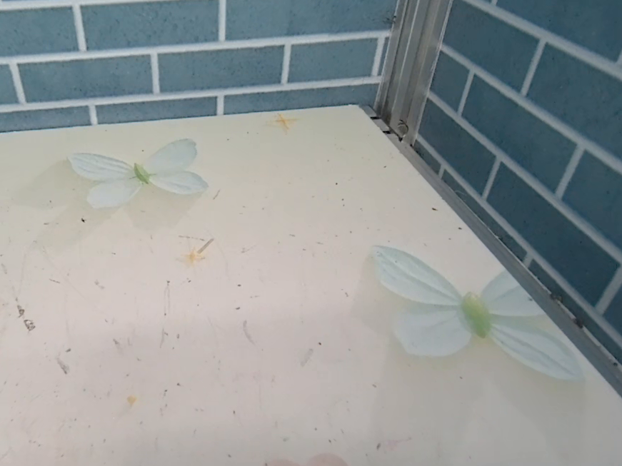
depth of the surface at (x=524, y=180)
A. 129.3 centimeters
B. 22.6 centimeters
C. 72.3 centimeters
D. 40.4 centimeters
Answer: D
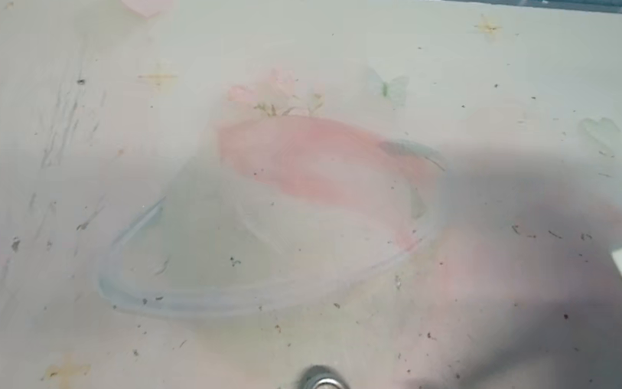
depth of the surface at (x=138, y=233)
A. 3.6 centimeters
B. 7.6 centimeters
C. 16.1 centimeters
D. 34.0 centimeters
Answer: D
